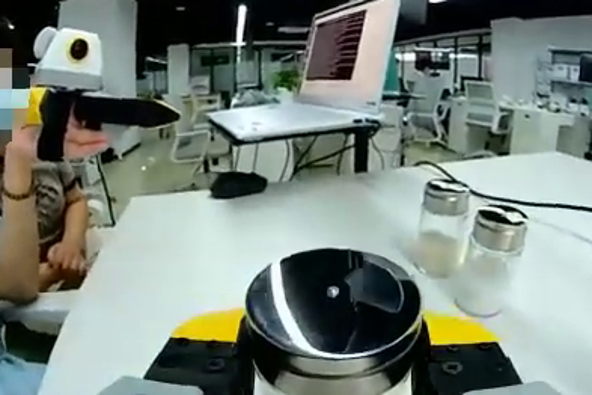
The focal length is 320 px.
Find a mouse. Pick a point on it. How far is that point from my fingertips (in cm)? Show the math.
Where the fingertips would meet: pixel (362, 301), depth ~ 12.8 cm
Mouse: pixel (229, 186), depth ~ 50.8 cm
Forward = object depth - fingertip depth = 50.8 - 12.8 = 38.0 cm
Right of the fingertips ~ -18.7 cm
Down from the fingertips ~ -3.1 cm
Distance = sqrt(forward**2 + right**2 + down**2) = sqrt(38.0**2 + (-18.7)**2 + (-3.1)**2) = 42.5 cm
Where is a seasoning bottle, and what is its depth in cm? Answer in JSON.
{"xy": [437, 254], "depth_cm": 29.1}
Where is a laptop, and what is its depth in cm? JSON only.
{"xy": [350, 36], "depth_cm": 62.6}
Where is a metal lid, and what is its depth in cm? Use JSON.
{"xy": [445, 198], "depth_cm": 27.9}
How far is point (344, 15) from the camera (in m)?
0.656
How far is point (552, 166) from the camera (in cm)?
72.8
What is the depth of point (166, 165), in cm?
338.3
